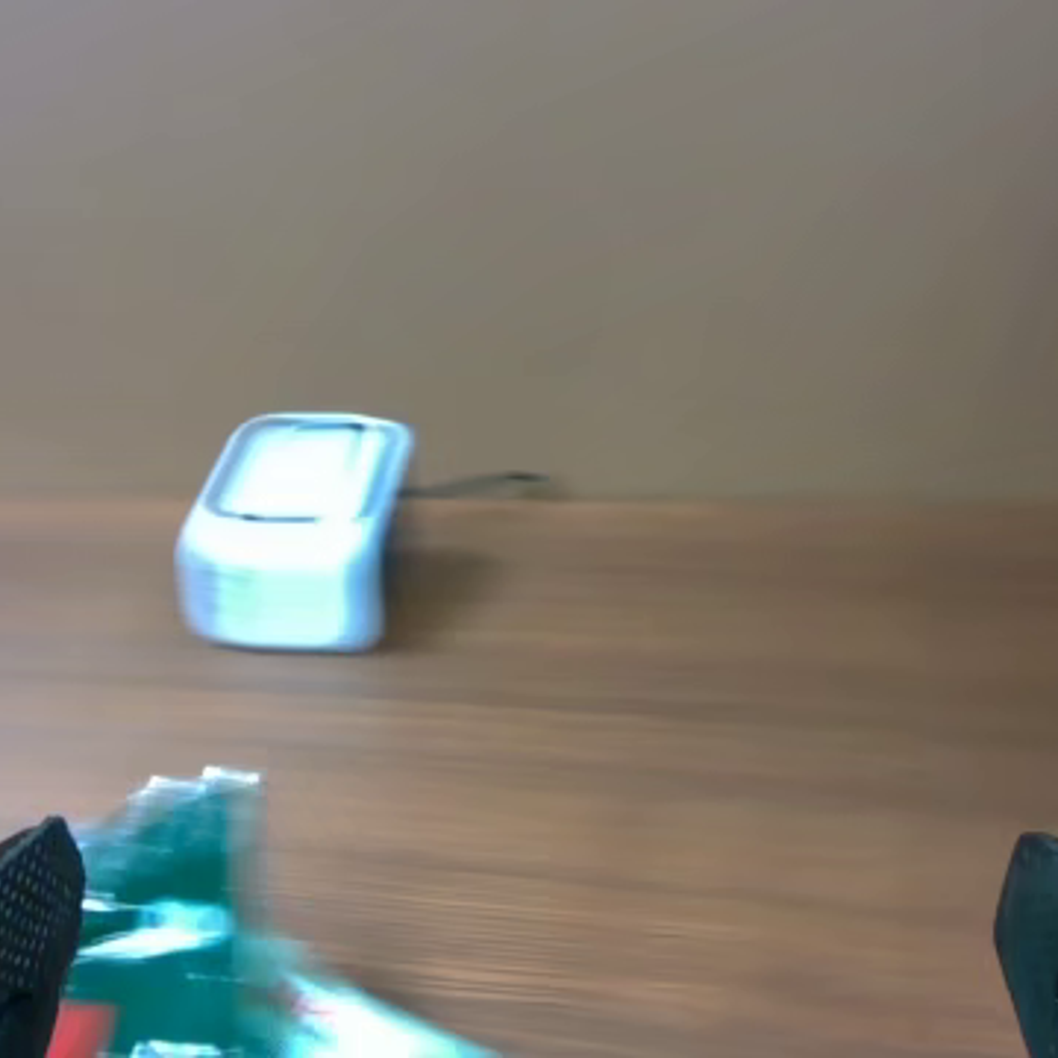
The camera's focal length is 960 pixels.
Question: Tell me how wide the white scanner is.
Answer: About 10.5 cm.

